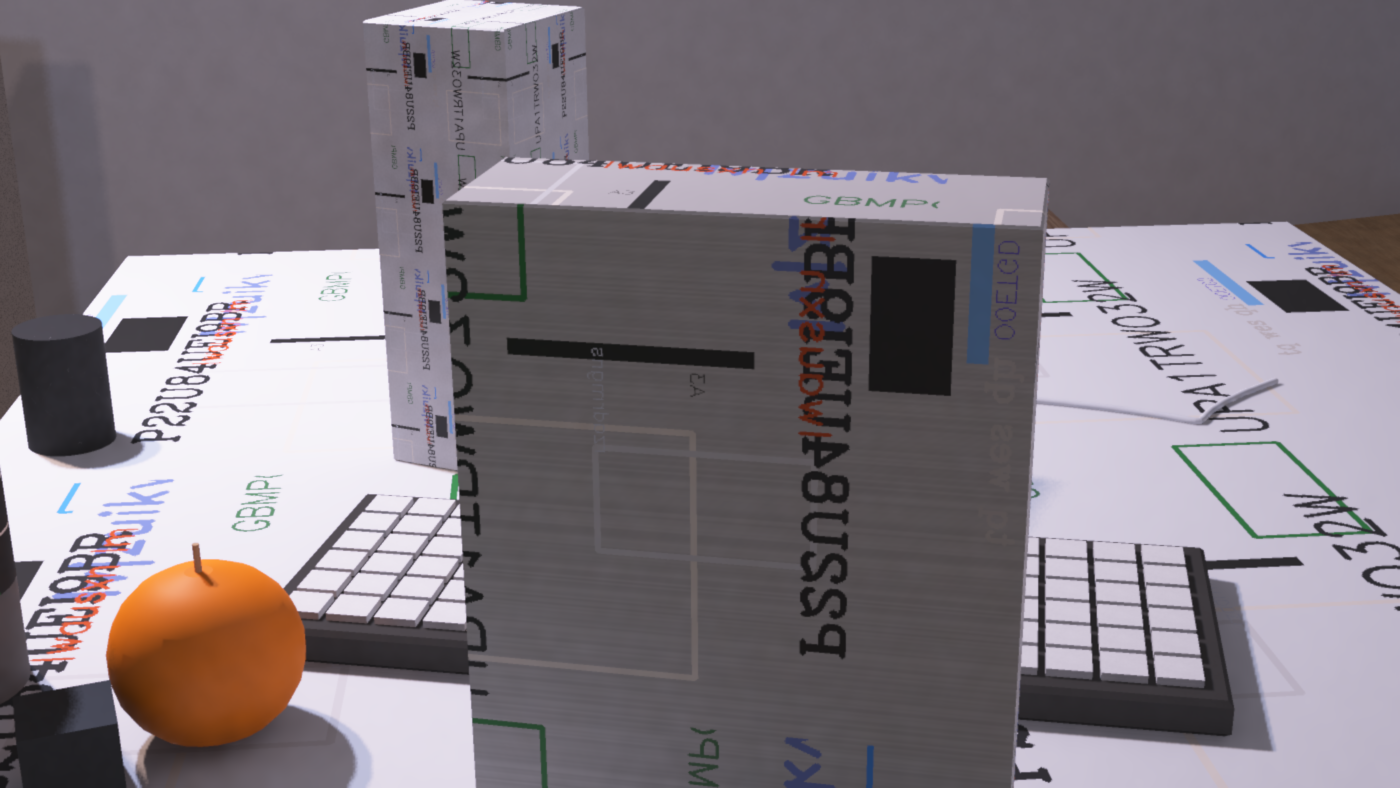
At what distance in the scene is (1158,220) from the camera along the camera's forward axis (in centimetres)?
466.1

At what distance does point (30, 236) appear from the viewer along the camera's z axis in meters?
3.765

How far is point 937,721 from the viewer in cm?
51.7

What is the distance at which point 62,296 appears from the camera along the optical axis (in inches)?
150.59

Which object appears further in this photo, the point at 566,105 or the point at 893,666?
the point at 566,105

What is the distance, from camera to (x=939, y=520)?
49.6 centimetres

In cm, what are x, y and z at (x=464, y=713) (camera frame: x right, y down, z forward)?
(-8.4, 11.3, 64.7)

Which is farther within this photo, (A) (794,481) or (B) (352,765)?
(B) (352,765)

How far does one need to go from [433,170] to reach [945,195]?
368mm

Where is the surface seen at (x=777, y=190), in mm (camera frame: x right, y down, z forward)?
(21, -56, 502)

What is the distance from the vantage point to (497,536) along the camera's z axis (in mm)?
526

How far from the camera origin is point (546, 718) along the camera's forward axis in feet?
1.783

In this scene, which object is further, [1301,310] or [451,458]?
[1301,310]

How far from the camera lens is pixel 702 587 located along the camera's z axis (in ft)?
1.699

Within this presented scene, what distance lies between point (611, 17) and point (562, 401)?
3613mm

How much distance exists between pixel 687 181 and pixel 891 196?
2.32 inches

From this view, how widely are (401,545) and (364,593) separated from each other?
44 mm
